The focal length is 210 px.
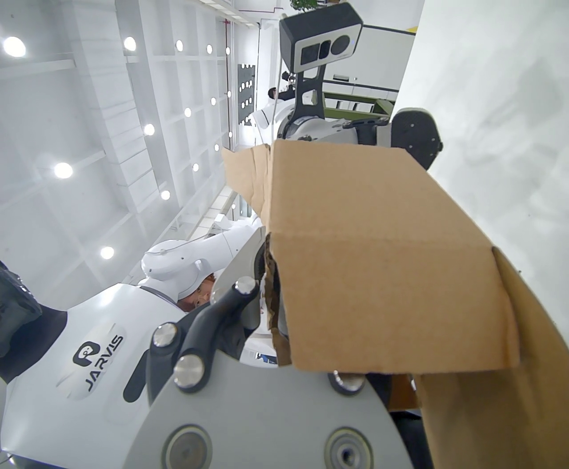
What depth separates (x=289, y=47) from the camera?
170 millimetres

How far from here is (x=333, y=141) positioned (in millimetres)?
210

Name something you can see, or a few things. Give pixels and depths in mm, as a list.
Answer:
- carton (378,267): 64 mm

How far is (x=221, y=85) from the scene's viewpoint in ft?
19.84

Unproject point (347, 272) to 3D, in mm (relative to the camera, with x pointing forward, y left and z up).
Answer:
(63, -21, -15)

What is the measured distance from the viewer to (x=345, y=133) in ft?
0.67

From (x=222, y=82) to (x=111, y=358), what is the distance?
24.043 ft

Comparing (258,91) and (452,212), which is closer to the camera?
(452,212)

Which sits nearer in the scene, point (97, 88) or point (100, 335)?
point (100, 335)

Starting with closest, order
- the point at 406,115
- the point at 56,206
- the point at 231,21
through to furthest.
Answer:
the point at 406,115, the point at 56,206, the point at 231,21

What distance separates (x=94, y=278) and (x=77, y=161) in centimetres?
213.1

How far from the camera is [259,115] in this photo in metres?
0.34

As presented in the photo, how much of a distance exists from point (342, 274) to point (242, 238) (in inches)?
19.66

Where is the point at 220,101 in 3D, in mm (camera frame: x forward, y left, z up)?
(6175, 1694, 3554)

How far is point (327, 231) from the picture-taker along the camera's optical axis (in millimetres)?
69

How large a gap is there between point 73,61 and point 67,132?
1.10 m

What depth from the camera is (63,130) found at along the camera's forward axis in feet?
10.24

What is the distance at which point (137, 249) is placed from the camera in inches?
179.42
